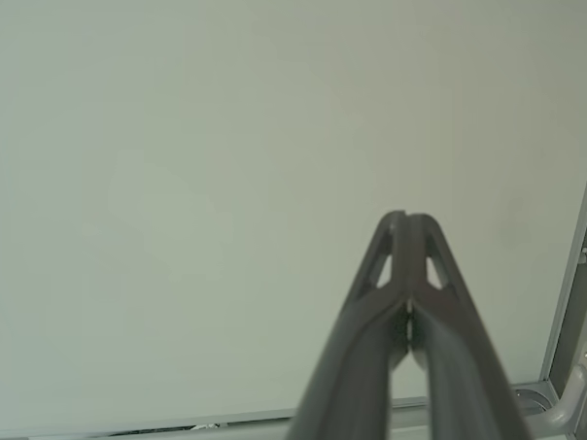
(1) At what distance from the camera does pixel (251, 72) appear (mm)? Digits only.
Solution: 650
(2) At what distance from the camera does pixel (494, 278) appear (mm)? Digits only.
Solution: 805
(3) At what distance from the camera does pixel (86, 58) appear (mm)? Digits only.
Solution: 655
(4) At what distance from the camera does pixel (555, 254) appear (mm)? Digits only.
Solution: 768
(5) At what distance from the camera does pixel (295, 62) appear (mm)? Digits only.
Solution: 639
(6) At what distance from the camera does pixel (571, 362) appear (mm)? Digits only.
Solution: 898
